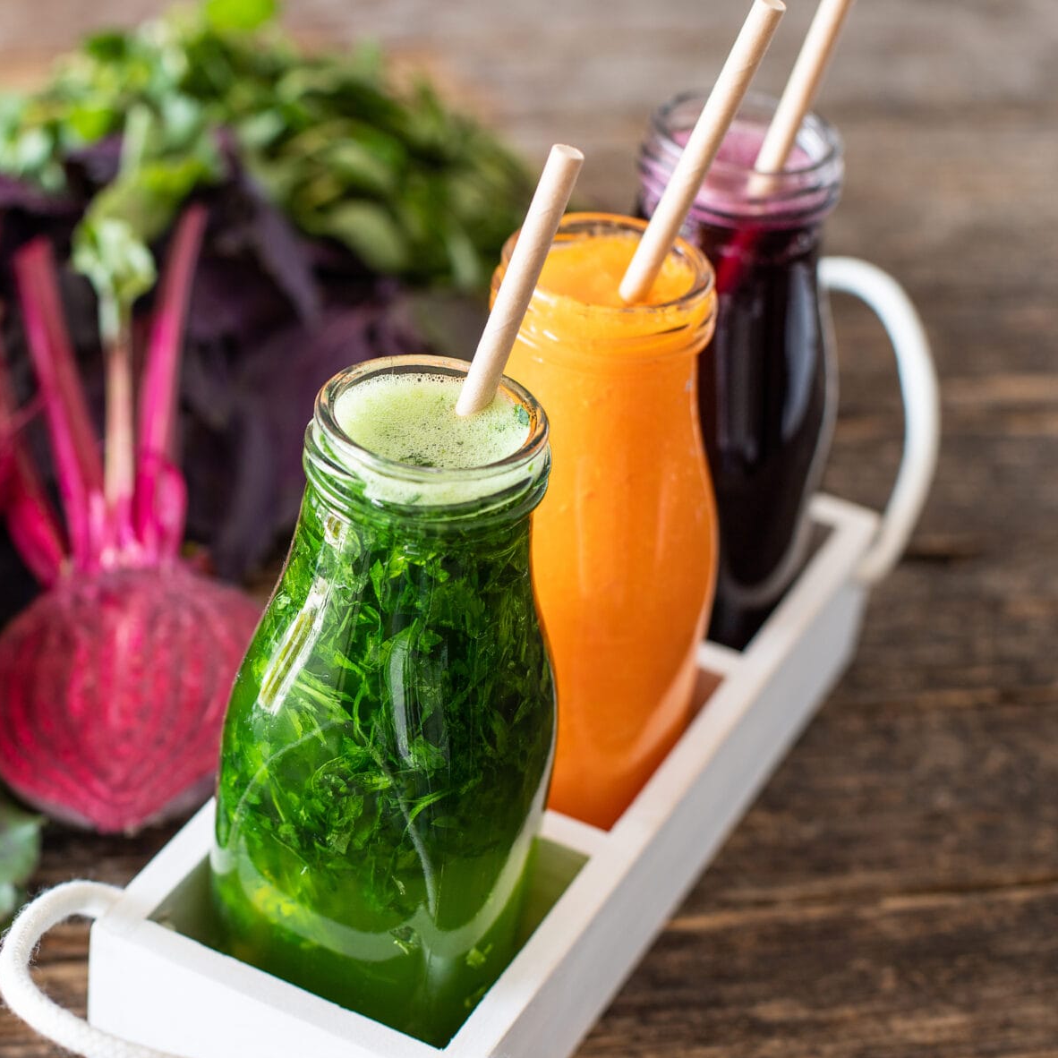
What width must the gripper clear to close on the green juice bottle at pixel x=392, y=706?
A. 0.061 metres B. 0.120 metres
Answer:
A
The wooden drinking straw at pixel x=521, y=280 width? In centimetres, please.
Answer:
0.6 centimetres.
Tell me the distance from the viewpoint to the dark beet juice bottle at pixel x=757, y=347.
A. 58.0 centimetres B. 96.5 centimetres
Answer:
A
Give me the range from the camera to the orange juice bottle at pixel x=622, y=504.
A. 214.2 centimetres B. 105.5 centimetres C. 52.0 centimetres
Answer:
C
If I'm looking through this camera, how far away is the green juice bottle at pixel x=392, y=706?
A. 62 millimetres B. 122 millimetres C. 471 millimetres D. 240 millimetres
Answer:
C
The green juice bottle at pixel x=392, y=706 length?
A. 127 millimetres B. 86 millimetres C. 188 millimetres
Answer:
A
